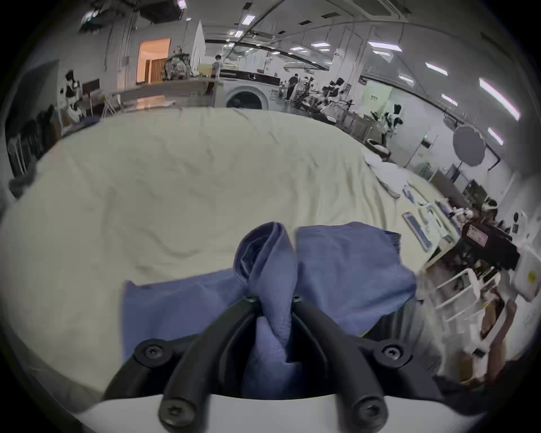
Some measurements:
From where the camera is, is the surface at column 244, row 148 the more distant one compared to the surface at column 270, row 107?
1) Yes
2) No
2
camera to the surface at column 192, row 322 distance pls
1) 10 cm
2) 15 cm
3) 21 cm
4) 7 cm
1
does the surface at column 342, row 321 exceed 20 cm in distance from the camera
1) Yes
2) No
2
